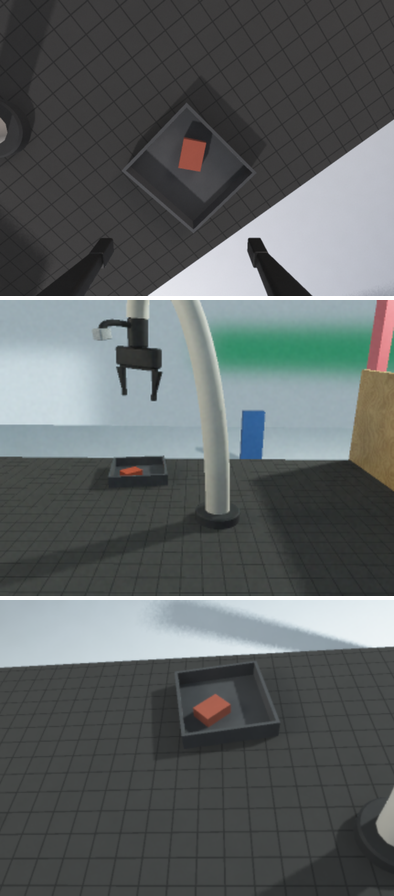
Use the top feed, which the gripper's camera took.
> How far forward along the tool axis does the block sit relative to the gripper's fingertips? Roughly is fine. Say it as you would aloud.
nineteen centimetres
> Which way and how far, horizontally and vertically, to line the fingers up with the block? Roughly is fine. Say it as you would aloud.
right by one centimetre and up by three centimetres
